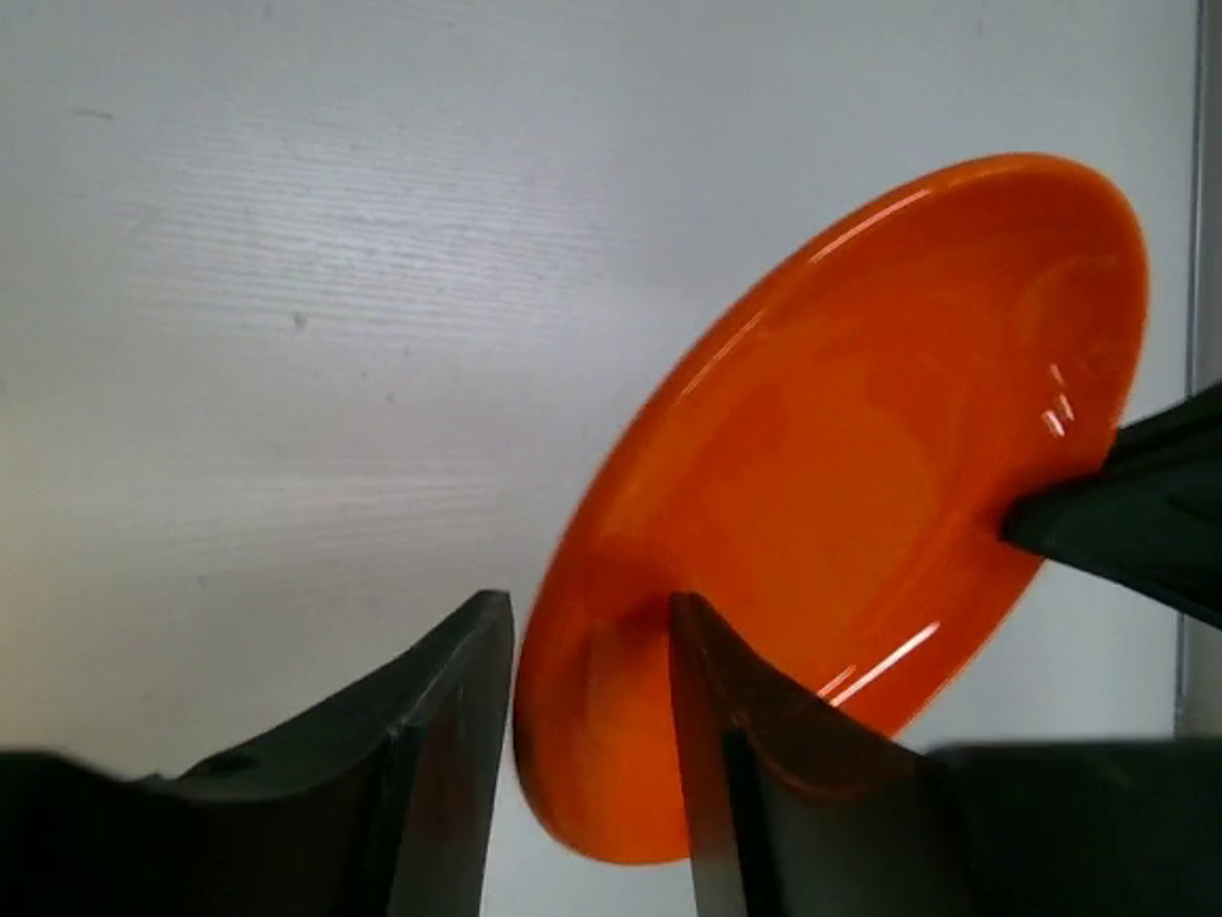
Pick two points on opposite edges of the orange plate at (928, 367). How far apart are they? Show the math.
Real size ≈ 14.9 cm
Edge pixels: (558, 838), (1097, 175)
Apparent size = √((1097 − 558)² + (838 − 175)²) = 854 px
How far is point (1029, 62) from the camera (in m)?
0.48
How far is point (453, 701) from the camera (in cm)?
10.0
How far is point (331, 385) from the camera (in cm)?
28.7
